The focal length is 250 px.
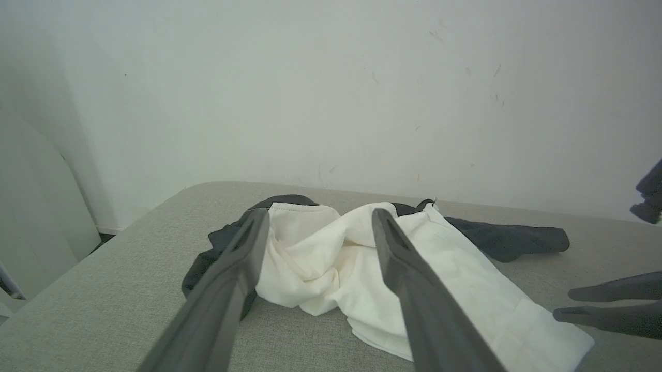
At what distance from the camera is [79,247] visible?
2.599 feet

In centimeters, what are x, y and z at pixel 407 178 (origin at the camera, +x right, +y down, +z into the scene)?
(20.5, -0.3, 67.1)

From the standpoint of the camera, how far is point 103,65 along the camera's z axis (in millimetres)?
638

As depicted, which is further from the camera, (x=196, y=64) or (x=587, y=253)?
(x=196, y=64)

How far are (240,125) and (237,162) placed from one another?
4.29 inches

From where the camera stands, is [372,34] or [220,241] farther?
[372,34]

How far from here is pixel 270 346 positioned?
8.92 inches

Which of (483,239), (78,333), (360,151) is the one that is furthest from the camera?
(360,151)

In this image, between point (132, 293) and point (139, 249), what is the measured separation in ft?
0.289

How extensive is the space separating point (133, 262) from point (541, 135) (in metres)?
0.822

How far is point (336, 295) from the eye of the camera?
233 mm

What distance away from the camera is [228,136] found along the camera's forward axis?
683 millimetres

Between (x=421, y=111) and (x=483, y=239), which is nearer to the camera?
(x=483, y=239)

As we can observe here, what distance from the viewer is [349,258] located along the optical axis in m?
0.294

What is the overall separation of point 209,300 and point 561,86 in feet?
2.470

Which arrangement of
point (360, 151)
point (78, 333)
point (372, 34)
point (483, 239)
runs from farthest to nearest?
point (360, 151)
point (372, 34)
point (483, 239)
point (78, 333)

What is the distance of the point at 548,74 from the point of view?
529 millimetres

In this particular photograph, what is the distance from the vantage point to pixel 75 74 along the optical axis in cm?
65.5

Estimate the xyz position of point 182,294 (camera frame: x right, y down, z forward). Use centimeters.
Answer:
(-15.8, 12.4, 27.1)

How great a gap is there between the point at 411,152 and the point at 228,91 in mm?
482

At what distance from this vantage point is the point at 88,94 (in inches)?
26.60

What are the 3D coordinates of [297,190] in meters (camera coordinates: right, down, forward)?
(-0.066, 0.023, 0.516)

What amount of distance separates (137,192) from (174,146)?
236 millimetres
